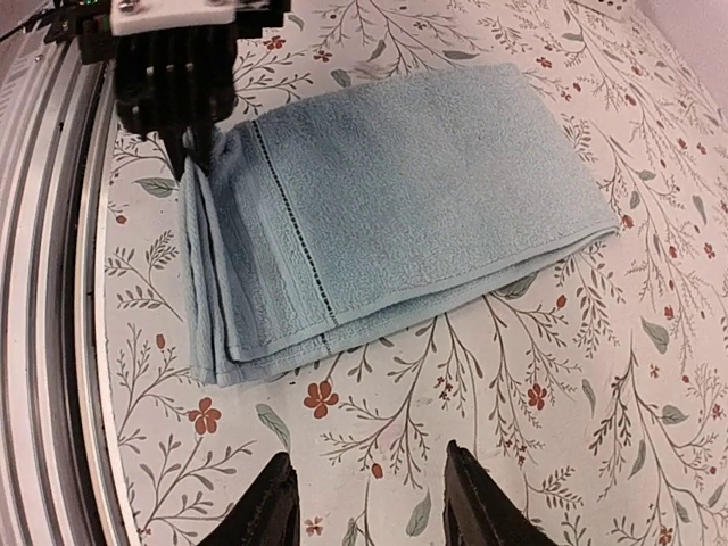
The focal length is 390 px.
The towel seen at (398, 205) lies at a distance from the surface at (240, 51) of about 20 cm.
As the crow flies, the surface at (261, 228) to the surface at (61, 264) is 16 cm.
The real-world distance between the surface at (149, 26) and the surface at (422, 142) is approximately 18 cm.
Along the camera's viewing axis, the surface at (430, 348) is 21 cm out.
